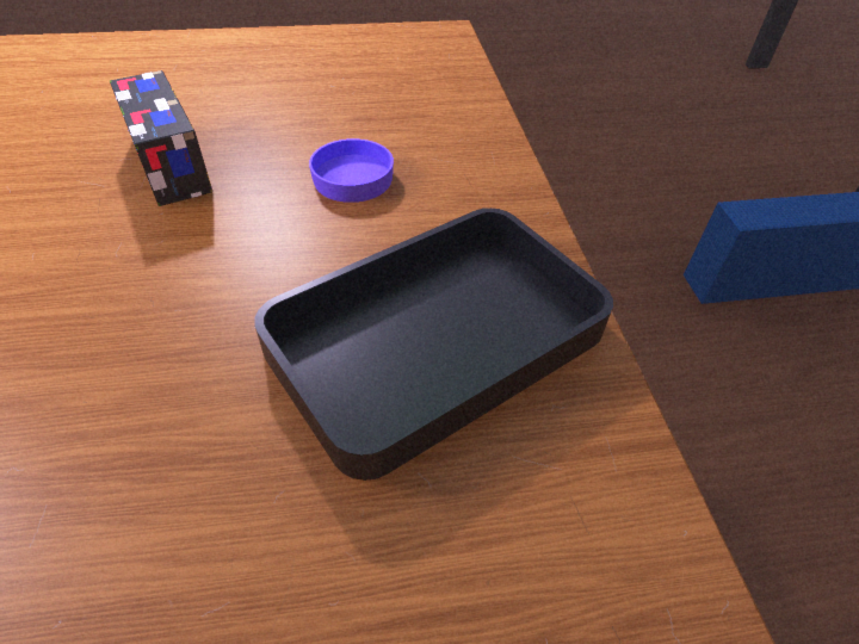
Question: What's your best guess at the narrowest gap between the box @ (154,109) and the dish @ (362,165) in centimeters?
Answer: 8.2

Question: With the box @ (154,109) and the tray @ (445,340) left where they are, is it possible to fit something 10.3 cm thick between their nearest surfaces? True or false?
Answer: True

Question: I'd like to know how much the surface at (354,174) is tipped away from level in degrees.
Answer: 0

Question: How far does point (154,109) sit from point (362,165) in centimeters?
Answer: 17.0

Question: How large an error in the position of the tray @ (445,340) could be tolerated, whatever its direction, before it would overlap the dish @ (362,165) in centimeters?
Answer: 8.6

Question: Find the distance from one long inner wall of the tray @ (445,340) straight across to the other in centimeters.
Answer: 12.1

